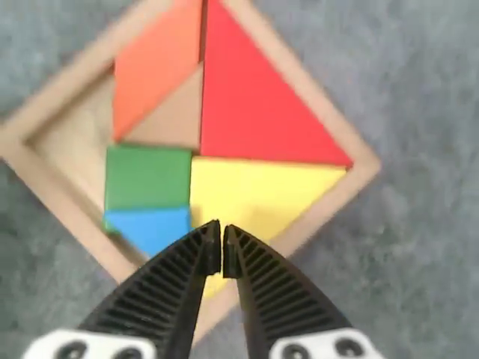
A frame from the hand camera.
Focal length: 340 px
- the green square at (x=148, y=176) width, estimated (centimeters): 3.5
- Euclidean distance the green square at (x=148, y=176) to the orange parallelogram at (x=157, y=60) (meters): 0.050
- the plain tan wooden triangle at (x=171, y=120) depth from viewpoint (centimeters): 14.6
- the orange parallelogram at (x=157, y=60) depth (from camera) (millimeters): 145
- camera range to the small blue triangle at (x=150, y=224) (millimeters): 146
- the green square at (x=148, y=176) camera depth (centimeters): 14.7
